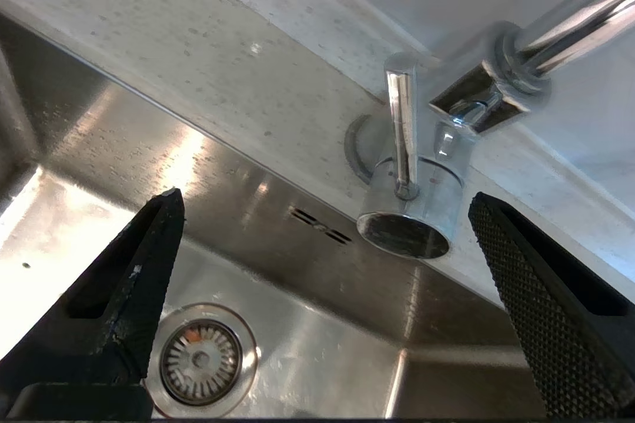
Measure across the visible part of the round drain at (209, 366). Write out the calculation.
Real size: about 8.2 cm
Endpoints: (164, 347), (236, 378)
Apparent size = sqrt((236 - 164)^2 + (378 - 347)^2) = 78 px
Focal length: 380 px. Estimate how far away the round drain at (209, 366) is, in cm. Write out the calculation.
Distance from the camera = focal length * real size / apparent size = 380 * 8.2 / 78 = 39.9 cm
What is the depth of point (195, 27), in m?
0.231
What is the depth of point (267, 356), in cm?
42.2
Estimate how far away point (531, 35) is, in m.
0.164
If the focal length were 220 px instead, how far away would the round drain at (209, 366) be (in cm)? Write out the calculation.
Distance from the camera = focal length * real size / apparent size = 220 * 8.2 / 78 = 23.1 cm
